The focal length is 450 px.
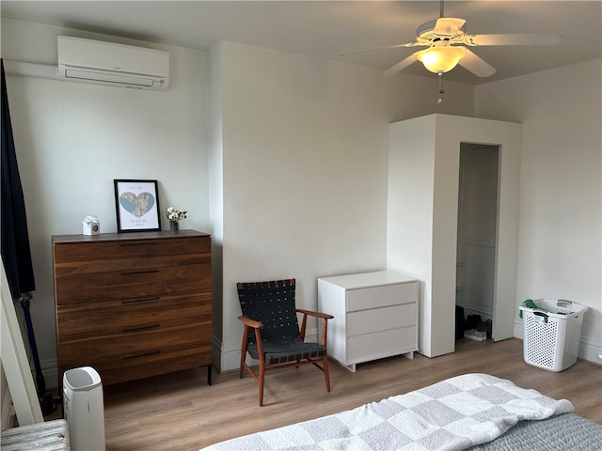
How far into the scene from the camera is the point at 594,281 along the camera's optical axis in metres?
3.88

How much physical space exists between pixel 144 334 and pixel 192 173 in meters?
1.36

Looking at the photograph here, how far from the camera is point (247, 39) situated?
3404 mm

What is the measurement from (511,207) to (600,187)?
2.56 feet

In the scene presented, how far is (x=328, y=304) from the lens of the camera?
386 cm

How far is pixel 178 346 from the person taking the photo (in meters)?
3.20

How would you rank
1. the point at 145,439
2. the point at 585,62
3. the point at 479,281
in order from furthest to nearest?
the point at 479,281 > the point at 585,62 > the point at 145,439

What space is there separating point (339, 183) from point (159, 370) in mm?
2163

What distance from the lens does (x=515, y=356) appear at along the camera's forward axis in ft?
13.2

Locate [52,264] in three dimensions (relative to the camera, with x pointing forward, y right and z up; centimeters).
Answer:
(324, -181, -28)

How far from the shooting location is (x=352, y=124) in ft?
13.5

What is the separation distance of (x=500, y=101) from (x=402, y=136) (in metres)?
1.27

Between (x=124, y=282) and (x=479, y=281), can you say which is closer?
(x=124, y=282)

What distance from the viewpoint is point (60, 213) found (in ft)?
10.6

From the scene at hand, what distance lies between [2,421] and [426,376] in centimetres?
289

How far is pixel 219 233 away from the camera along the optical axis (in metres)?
3.62

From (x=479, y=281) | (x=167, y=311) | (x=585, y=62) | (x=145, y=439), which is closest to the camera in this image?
(x=145, y=439)

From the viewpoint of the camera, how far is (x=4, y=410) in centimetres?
250

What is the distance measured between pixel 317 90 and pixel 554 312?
114 inches

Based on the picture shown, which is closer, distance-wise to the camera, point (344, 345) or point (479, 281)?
point (344, 345)

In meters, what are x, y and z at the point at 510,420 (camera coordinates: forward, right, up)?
(1.72, 0.81, -0.75)

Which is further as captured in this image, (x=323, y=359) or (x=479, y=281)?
(x=479, y=281)

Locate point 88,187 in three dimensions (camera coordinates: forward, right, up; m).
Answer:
(3.32, -1.58, 0.28)
